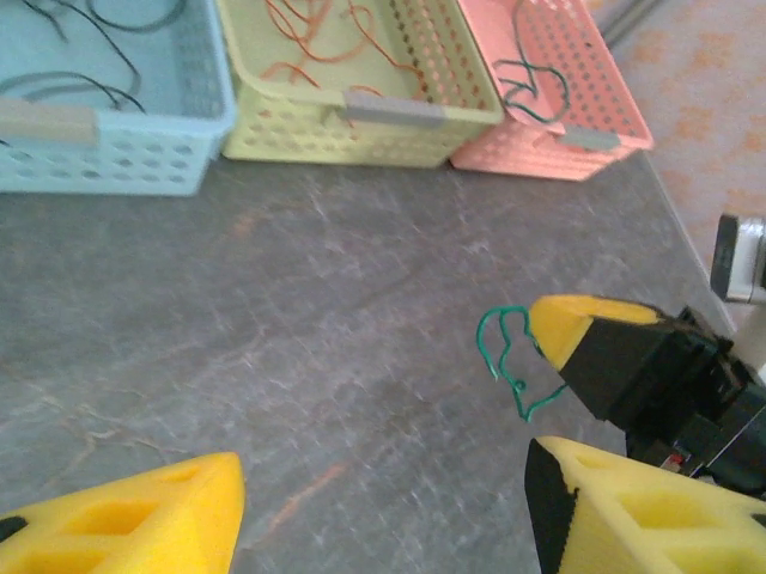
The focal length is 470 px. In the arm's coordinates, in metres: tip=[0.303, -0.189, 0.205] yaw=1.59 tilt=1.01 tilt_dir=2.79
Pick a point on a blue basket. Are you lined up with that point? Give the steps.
Blue basket: at (70, 144)
Spot straight below the gripper: (205, 498)
Error right in the image: about -0.096 m
Error up in the image: about 0.152 m
Image right, in the arm's axes = (cos(yaw), sin(yaw)) = (cos(1.59), sin(1.59)) = (-0.019, 1.000)
Image up, in the arm's axes = (-sin(yaw), cos(yaw)) = (-1.000, -0.019)
Move = error right * image right + error up * image up = -0.096 * (-0.019, 1.000) + 0.152 * (-1.000, -0.019) = (-0.150, -0.099) m
Target = tip + move = (0.303, -0.189) + (-0.150, -0.099) = (0.153, -0.288) m
Distance to move = sqrt((-0.150)^2 + (-0.099)^2) = 0.180 m
Lined up (within 0.02 m)? 0.180 >= 0.02, so no
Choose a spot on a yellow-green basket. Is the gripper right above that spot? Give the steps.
Yellow-green basket: at (336, 122)
Spot straight below the gripper: (205, 498)
Error right in the image: about 0.039 m
Error up in the image: about 0.226 m
Image right, in the arm's axes = (cos(yaw), sin(yaw)) = (cos(1.59), sin(1.59)) = (-0.019, 1.000)
Image up, in the arm's axes = (-sin(yaw), cos(yaw)) = (-1.000, -0.019)
Move = error right * image right + error up * image up = 0.039 * (-0.019, 1.000) + 0.226 * (-1.000, -0.019) = (-0.227, 0.035) m
Target = tip + move = (0.303, -0.189) + (-0.227, 0.035) = (0.076, -0.154) m
Distance to move = sqrt((-0.227)^2 + 0.035^2) = 0.230 m
Lined up (within 0.02 m)? 0.230 >= 0.02, so no
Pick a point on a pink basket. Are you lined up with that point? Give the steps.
Pink basket: at (605, 136)
Spot straight below the gripper: (205, 498)
Error right in the image: about 0.283 m
Error up in the image: about 0.296 m
Image right, in the arm's axes = (cos(yaw), sin(yaw)) = (cos(1.59), sin(1.59)) = (-0.019, 1.000)
Image up, in the arm's axes = (-sin(yaw), cos(yaw)) = (-1.000, -0.019)
Move = error right * image right + error up * image up = 0.283 * (-0.019, 1.000) + 0.296 * (-1.000, -0.019) = (-0.301, 0.277) m
Target = tip + move = (0.303, -0.189) + (-0.301, 0.277) = (0.002, 0.088) m
Distance to move = sqrt((-0.301)^2 + 0.277^2) = 0.409 m
Lined up (within 0.02 m)? 0.409 >= 0.02, so no
